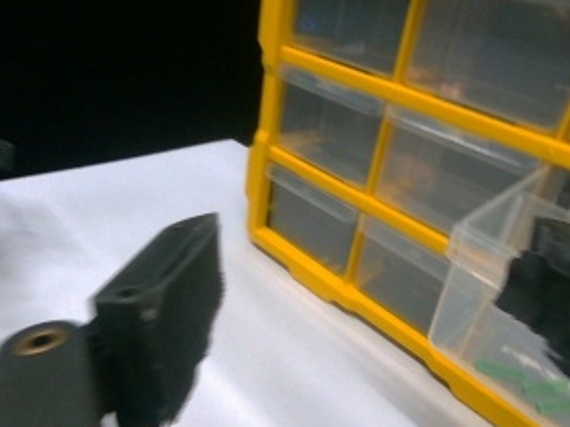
- what is distance of the point at <99, 65> to the camera
A) 11 inches
B) 62 inches
C) 35 inches
D) 20 inches
- C
- If I'm looking through this camera, how far away is the point at <47, 21>?
A) 23 inches
B) 32 inches
C) 16 inches
D) 46 inches
- B
- Depth order question: does the point at <220, 353> come after the open drawer at <468, 307> going away from the camera?
A) No
B) Yes
- B
- Distance of the point at <230, 415> from the lens?
A) 12 inches
B) 7 inches
C) 4 inches
D) 2 inches
- A
- Compare the depth of the point at <53, 49> and the point at <375, 375>; which is closer to the camera?
A) the point at <375, 375>
B) the point at <53, 49>
- A
- Is the point at <353, 216> more distant from the camera than 6.3 inches?
A) No
B) Yes
- B
- Length of the straight line joining the point at <230, 415> and the open drawer at <468, 307>?
A) 2 inches
B) 16 inches
C) 8 inches
D) 4 inches
- C
- I'd like to know the distance between the point at <220, 353> and the point at <53, 49>.
A) 57 inches
B) 29 inches
C) 113 inches
- B
